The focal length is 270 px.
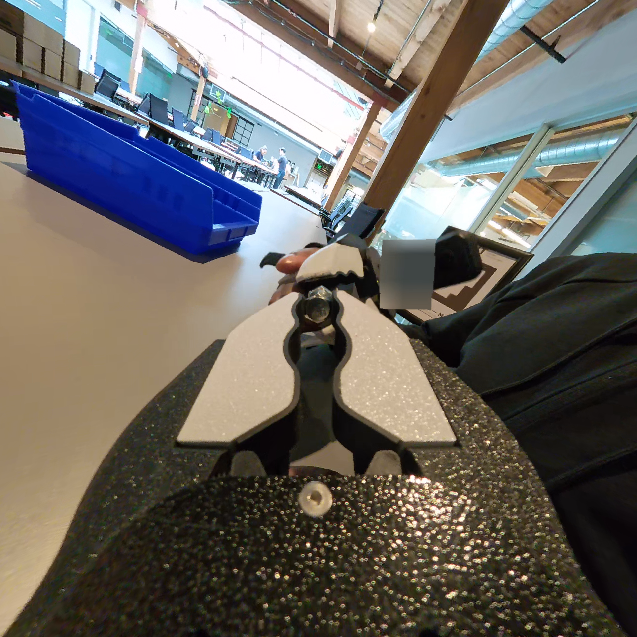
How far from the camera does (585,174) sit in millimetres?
3342

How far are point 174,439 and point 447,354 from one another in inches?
15.71

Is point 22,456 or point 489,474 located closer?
point 489,474

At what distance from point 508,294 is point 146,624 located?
41.2cm

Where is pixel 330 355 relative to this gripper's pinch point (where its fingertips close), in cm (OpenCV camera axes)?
(1.6, 5.8, 20.3)

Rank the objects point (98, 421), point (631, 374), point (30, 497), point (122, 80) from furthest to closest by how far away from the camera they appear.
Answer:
point (122, 80), point (631, 374), point (98, 421), point (30, 497)

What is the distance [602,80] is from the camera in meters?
2.013

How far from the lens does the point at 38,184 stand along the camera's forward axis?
36.3 cm

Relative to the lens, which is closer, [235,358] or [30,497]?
[235,358]

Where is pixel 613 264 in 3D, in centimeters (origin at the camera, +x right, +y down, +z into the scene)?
(30.1, -5.5, 27.2)

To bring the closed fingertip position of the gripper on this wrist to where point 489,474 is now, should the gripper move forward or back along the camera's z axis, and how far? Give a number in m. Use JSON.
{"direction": "back", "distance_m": 0.086}

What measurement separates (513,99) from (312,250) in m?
4.406

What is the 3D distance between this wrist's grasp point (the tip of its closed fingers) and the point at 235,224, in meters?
0.384

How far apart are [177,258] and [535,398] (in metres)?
0.430

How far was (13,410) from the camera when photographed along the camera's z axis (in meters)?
0.140

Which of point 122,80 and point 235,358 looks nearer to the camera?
point 235,358

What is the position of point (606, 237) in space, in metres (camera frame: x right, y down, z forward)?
(1.774, -0.501, 1.643)

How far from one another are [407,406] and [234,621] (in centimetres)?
5.4

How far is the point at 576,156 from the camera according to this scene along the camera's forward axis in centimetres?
285.2

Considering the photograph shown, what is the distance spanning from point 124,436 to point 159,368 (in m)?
0.159

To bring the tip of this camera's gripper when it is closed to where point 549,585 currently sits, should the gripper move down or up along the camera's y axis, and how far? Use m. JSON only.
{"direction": "down", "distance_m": 0.051}

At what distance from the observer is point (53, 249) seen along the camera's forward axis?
26.4 centimetres

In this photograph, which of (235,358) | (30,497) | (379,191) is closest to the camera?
(235,358)

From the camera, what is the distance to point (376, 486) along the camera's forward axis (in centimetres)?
5.2

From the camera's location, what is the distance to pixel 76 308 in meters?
0.215

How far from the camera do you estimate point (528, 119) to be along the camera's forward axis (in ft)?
8.737

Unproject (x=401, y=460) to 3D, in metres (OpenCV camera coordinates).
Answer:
(0.020, 0.034, 0.063)
